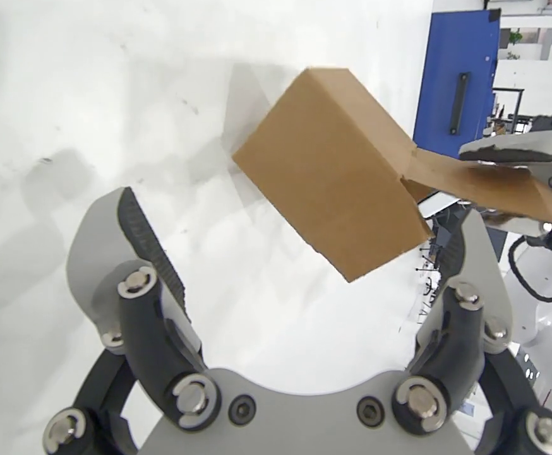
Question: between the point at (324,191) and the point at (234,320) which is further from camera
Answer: point at (234,320)

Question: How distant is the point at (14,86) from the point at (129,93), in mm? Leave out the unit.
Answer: 47

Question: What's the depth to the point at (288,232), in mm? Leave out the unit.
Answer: 313

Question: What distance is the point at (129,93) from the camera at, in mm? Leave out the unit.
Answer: 153

